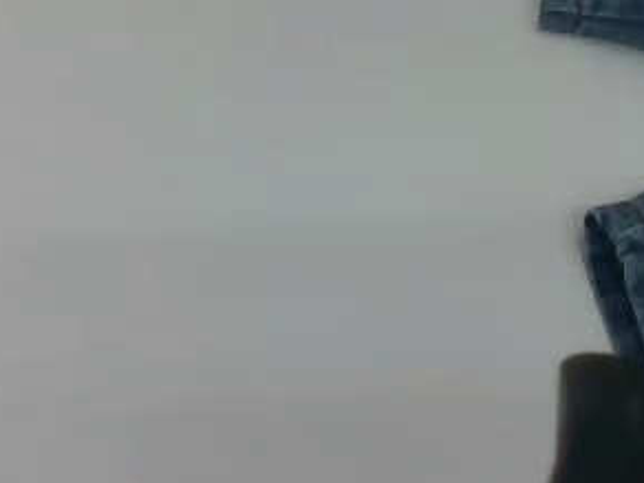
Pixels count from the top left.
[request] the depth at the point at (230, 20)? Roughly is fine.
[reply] Approximately 56 centimeters
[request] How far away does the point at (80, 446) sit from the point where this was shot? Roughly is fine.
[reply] Approximately 46 centimeters
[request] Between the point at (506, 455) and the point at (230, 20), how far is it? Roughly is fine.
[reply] Approximately 22 centimeters
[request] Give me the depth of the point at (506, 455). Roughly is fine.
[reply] Approximately 45 centimeters
